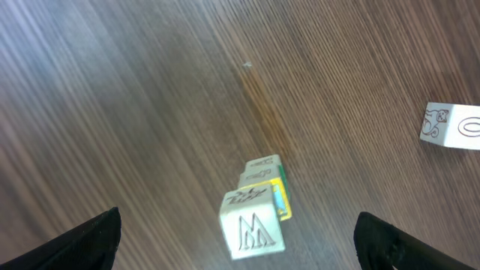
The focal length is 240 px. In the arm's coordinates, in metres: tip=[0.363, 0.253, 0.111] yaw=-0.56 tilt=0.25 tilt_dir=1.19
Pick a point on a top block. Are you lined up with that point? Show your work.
Top block: at (451, 124)
Spot straight below the gripper: (244, 148)
Offset right in the image ~ 0.145 m
Offset up in the image ~ 0.028 m
Image right, in the arm's axes = (cos(yaw), sin(yaw)) = (cos(-0.56), sin(-0.56)) = (0.847, -0.531)
Image up, in the arm's axes = (-sin(yaw), cos(yaw)) = (0.531, 0.847)
Move = offset right * image right + offset up * image up = 0.145 * (0.847, -0.531) + 0.028 * (0.531, 0.847) = (0.138, -0.053) m
Target = tip + move = (0.363, 0.253) + (0.138, -0.053) = (0.501, 0.200) m
Length of the move = sqrt(0.138**2 + (-0.053)**2) = 0.148 m
Lined up (within 0.02 m)? 0.148 >= 0.02, so no
